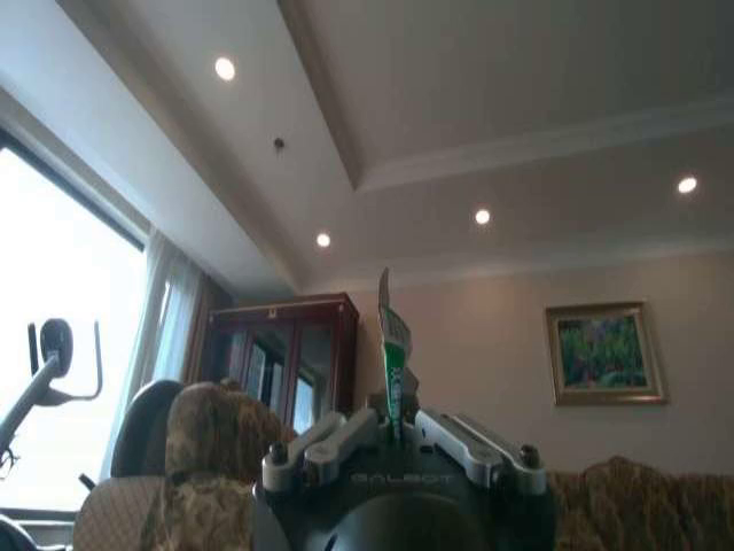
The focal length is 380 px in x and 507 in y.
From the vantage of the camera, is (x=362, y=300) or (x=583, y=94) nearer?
(x=583, y=94)

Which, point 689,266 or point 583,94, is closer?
point 583,94

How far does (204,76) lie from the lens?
2420mm

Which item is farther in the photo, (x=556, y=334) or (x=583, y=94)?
(x=556, y=334)

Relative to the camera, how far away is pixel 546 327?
10.695 ft

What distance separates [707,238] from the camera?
3.089 meters

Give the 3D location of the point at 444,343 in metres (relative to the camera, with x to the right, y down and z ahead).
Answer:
(0.682, 0.454, 3.486)

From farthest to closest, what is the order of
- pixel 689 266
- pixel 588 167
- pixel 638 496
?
pixel 689 266, pixel 588 167, pixel 638 496

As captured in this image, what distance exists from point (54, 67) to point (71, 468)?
2251 mm

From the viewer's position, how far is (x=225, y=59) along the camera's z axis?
7.619 feet

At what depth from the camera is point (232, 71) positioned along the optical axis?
238.0 cm

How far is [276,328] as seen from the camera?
367.4 cm

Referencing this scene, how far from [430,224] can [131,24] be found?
2383 millimetres

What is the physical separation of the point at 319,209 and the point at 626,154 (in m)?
2.380

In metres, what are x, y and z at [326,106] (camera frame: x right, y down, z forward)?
(-0.316, -0.909, 2.621)

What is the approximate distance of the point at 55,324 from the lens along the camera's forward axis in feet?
6.790

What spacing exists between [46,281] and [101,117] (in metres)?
1.166

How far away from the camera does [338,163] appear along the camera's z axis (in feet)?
9.486

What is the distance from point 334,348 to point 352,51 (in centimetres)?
191.4

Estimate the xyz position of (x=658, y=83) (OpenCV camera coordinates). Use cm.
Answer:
(187.3, -95.3, 241.3)

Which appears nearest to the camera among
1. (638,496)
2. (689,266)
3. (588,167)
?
(638,496)

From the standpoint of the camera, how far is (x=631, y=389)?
9.556 ft

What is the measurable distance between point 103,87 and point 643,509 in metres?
3.998
